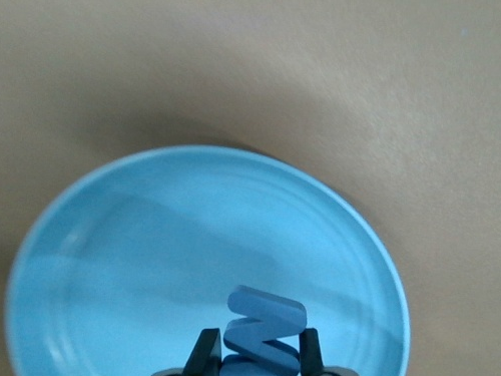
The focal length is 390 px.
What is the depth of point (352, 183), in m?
0.196
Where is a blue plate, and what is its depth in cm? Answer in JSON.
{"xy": [132, 264], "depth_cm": 20.3}
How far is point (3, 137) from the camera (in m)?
0.191
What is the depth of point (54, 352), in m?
0.210
